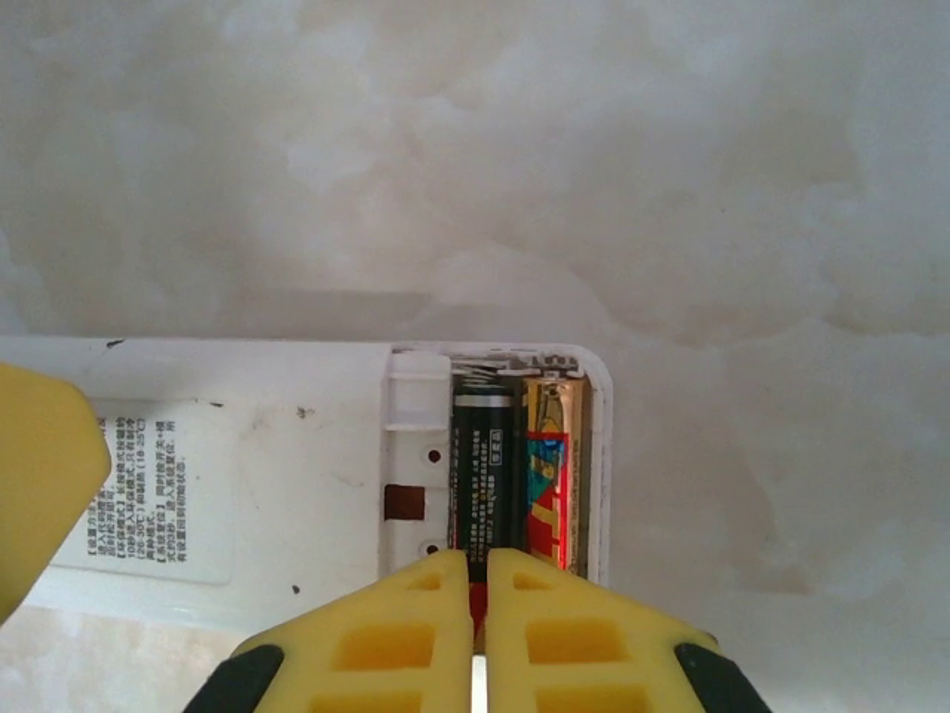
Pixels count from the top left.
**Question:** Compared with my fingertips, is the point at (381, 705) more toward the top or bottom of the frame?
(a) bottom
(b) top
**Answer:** a

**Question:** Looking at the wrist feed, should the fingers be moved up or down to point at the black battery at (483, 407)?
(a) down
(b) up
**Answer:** b

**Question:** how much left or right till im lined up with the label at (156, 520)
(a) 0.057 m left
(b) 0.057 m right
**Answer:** a

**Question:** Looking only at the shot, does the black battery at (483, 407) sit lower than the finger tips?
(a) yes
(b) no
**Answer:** b

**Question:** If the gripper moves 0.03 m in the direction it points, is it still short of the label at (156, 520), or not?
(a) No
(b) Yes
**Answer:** a

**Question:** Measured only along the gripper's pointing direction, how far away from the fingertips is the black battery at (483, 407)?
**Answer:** 0.012 m

